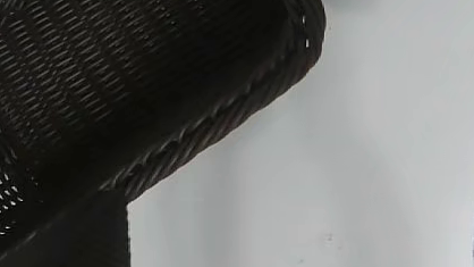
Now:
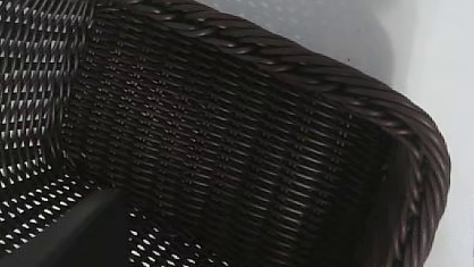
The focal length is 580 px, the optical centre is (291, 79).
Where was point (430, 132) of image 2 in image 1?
moved
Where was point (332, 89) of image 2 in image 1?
moved
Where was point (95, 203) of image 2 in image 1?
on the gripper
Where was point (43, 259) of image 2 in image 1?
on the gripper
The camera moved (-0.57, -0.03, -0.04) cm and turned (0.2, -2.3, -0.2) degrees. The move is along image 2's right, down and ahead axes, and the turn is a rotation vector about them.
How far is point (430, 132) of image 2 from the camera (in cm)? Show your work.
Match in image 1: it moved, so can't triangulate
Estimated depth ≈ 21.4 cm
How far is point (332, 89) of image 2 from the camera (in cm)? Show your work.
Match in image 1: it moved, so can't triangulate
Estimated depth ≈ 22.9 cm
